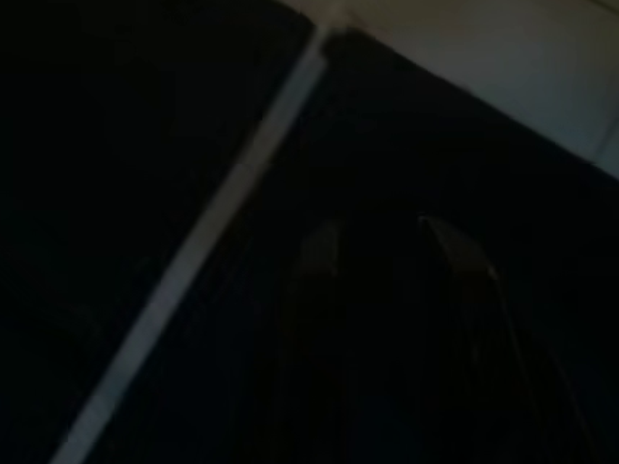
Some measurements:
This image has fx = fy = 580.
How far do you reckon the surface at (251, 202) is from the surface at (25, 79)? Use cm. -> I get 35.7 cm.
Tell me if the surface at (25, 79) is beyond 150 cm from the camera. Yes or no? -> No
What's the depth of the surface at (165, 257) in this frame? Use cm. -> It's about 73.8 cm away.
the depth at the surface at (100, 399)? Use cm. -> Somewhere near 74.1 cm.
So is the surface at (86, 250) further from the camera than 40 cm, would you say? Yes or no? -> Yes
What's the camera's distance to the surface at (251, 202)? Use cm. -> Looks like 72.3 cm.
